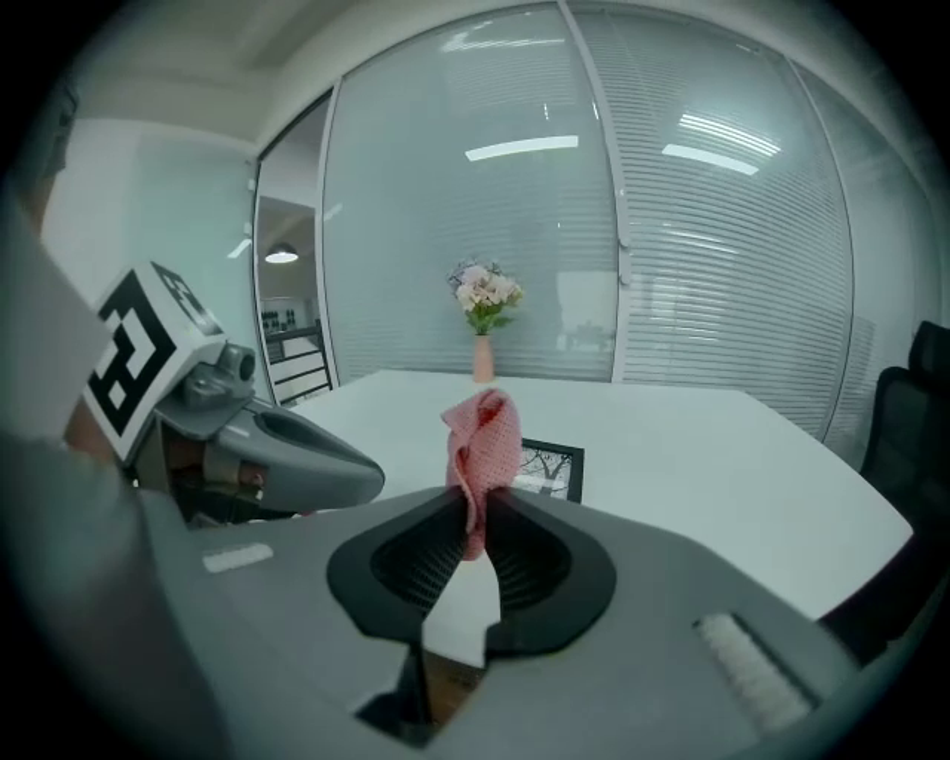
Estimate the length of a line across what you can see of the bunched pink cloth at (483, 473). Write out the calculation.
Physical span ≈ 3.5 cm
Edges: (448, 476), (519, 470)
Span in pixels = √((519 - 448)² + (476 - 470)²) = 71 px
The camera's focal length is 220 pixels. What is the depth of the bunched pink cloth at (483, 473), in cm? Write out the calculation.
Depth = focal length · physical span / span in pixels = 220 · 3.5 / 71 = 10.8 cm
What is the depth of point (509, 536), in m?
0.08
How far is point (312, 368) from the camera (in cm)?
197.8
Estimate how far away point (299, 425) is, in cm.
13.6
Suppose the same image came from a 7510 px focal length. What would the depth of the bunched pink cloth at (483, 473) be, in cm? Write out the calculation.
Depth = focal length · physical span / span in pixels = 7510 · 3.5 / 71 = 370.2 cm
